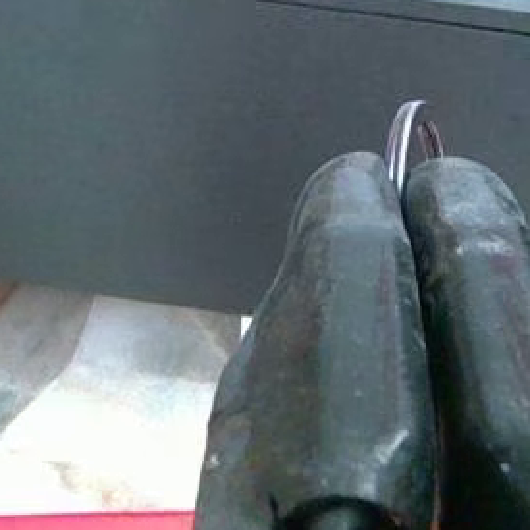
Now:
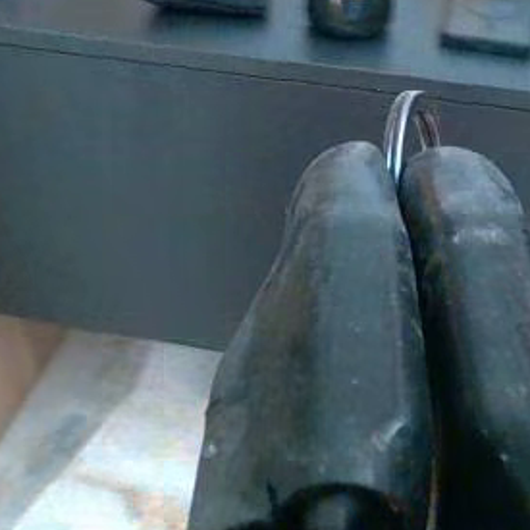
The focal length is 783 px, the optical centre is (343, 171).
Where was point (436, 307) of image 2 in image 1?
on the gripper
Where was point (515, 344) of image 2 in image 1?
on the gripper
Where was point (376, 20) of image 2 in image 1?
out of view
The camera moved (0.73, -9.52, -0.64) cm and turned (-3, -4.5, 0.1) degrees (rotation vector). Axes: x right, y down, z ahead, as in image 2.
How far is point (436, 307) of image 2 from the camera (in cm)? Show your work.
Same point in image 1: it moves with the camera, so can't triangulate
Estimated depth ≈ 6.6 cm
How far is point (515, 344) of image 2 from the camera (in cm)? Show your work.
Same point in image 1: it moves with the camera, so can't triangulate
Estimated depth ≈ 6.0 cm
